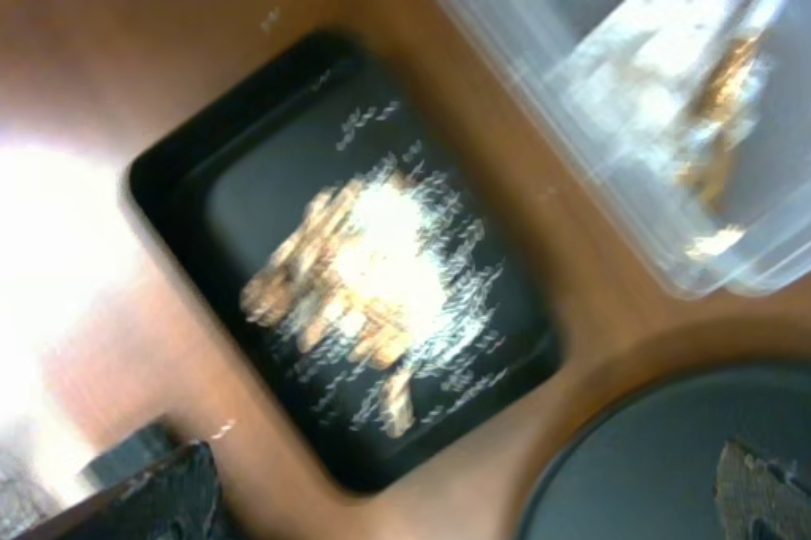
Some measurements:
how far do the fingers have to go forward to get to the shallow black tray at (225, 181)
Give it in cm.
29.3 cm
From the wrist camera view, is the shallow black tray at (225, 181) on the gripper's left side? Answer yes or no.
yes
